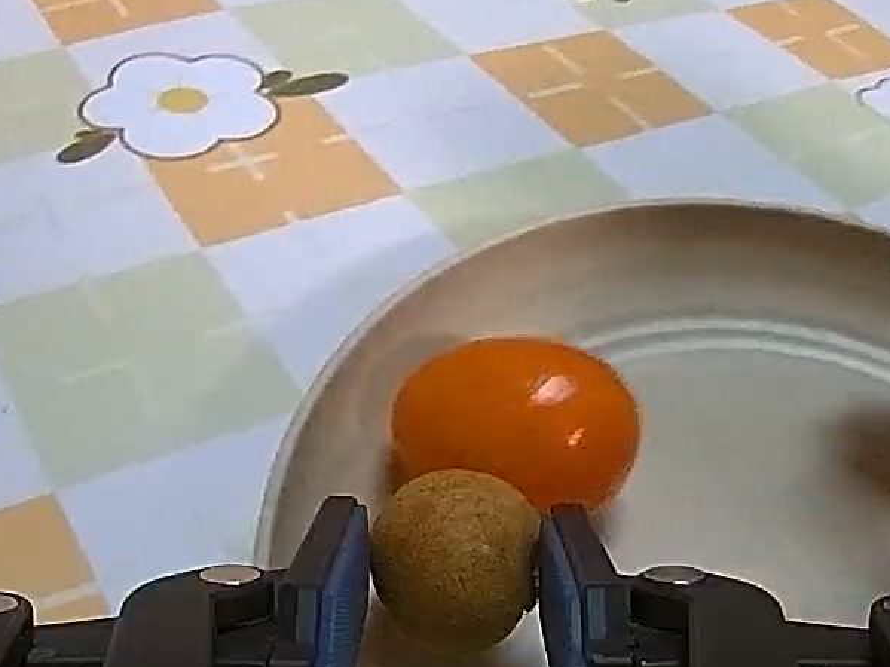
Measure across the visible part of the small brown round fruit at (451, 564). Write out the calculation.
Physical size ≈ 2.6 cm
Edges: (442, 655), (462, 470)
Size in the image = √((462 - 442)² + (655 - 470)²) = 186 px
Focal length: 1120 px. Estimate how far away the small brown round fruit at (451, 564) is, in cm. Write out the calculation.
Distance = focal length × physical size / size in the image = 1120 × 2.6 / 186 = 15.7 cm
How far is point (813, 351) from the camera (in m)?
0.246
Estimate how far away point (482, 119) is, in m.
0.320
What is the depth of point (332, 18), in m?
0.359
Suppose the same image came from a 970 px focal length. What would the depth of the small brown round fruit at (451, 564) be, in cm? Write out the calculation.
Distance = focal length × physical size / size in the image = 970 × 2.6 / 186 = 13.6 cm
